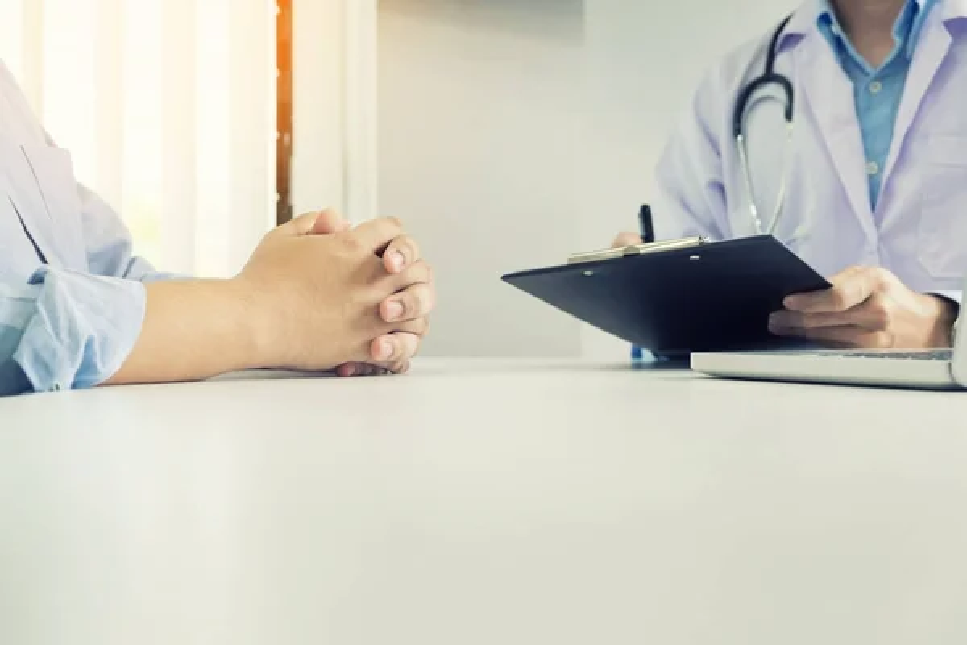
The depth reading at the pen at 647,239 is 1.23 m.
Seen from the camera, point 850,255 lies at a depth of 1.53 m.
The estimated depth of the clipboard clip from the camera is 1.00 m.
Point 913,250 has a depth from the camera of 1.50 m.
